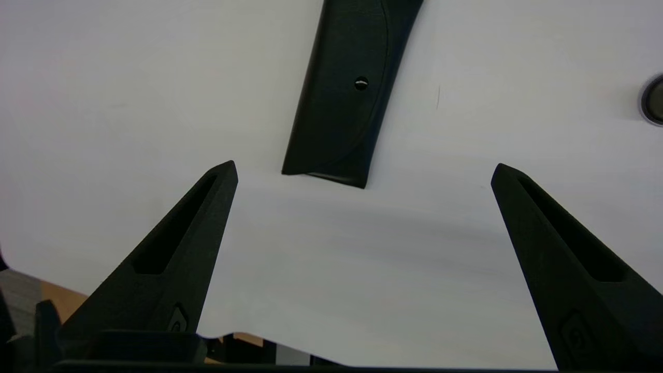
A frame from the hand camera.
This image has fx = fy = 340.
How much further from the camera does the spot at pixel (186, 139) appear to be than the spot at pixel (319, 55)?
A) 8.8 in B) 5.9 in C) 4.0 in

C)

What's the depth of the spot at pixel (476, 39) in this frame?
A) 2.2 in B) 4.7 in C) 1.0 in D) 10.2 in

D)

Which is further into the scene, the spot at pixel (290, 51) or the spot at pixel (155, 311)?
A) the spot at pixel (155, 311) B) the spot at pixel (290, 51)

B)

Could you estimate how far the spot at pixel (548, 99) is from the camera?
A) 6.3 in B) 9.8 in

B)

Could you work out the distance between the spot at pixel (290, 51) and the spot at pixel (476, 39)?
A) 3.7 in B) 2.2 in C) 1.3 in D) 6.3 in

D)

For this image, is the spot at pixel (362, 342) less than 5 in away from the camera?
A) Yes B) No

B)

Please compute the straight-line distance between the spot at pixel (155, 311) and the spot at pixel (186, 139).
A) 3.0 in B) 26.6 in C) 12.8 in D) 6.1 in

C)

